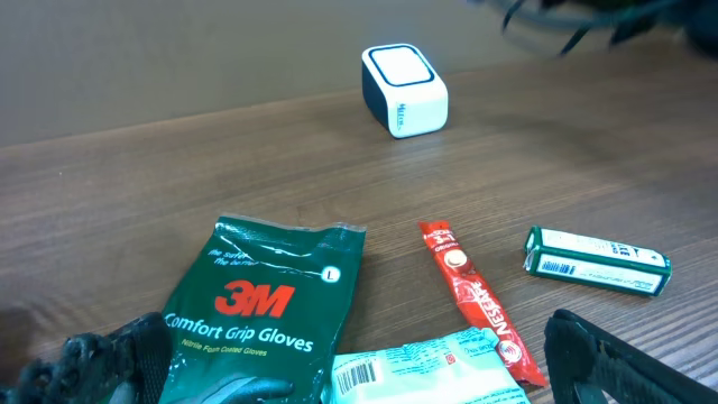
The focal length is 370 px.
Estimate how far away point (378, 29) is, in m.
0.584
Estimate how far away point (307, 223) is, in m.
0.358
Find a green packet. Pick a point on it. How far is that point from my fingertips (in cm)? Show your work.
Where the fingertips would meet: pixel (356, 331), depth ≈ 9.5 cm
Green packet: pixel (255, 312), depth ≈ 25.4 cm
Forward = object depth − fingertip depth = 25.4 − 9.5 = 15.9 cm
Right of the fingertips ≈ -7.3 cm
Down from the fingertips ≈ 4.3 cm
Distance = √(forward² + right² + down²) = √(15.9² + (-7.3)² + 4.3²) = 18.0 cm
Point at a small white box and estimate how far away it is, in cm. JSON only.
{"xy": [402, 84], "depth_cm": 46.6}
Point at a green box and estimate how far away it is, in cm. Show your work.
Location: (569, 257)
Edge pixels: (592, 285), (601, 240)
Apparent size = √((601 − 592)² + (285 − 240)²) = 46 px
Physical size ≈ 3.6 cm
Depth = focal length × physical size ÷ apparent size = 370 × 3.6 ÷ 46 = 29.0 cm
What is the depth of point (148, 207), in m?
0.383
